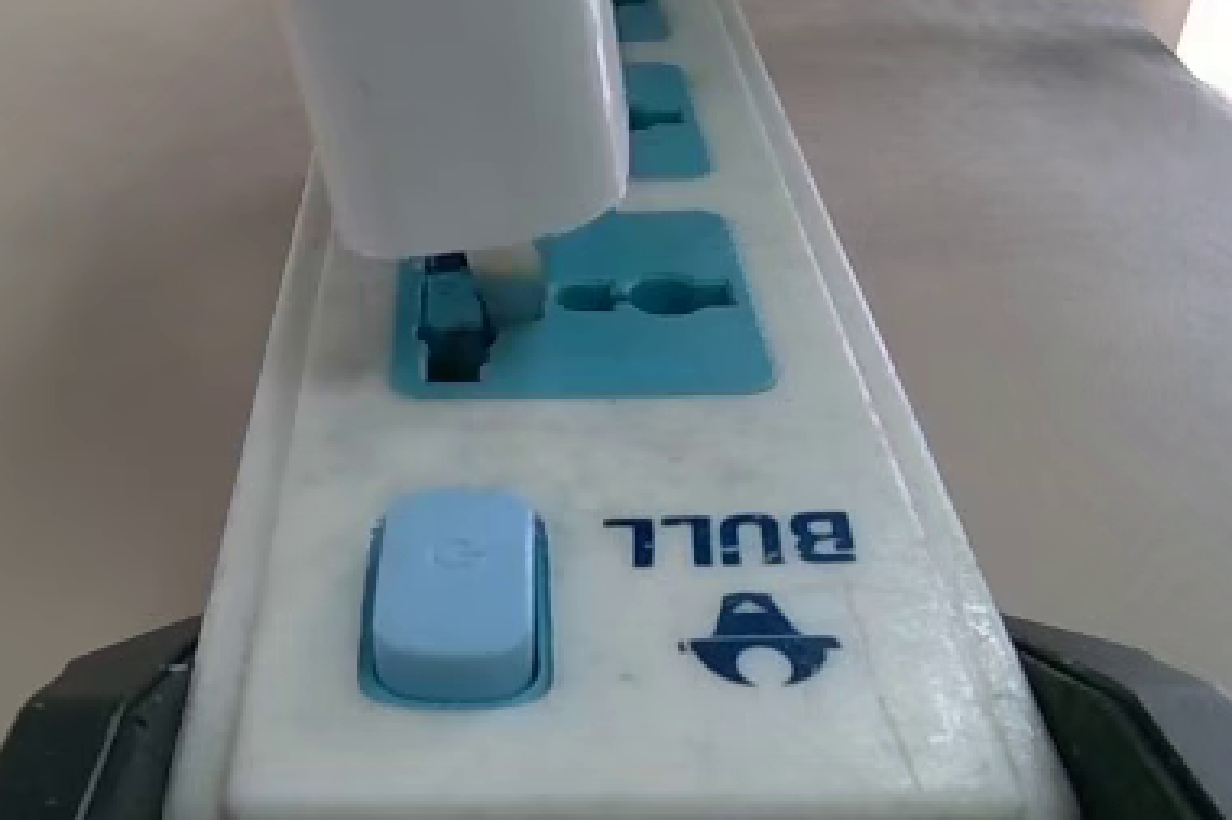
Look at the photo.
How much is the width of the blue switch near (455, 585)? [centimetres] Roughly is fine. 1
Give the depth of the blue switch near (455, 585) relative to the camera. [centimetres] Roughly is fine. 9
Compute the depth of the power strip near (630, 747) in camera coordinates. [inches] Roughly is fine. 3
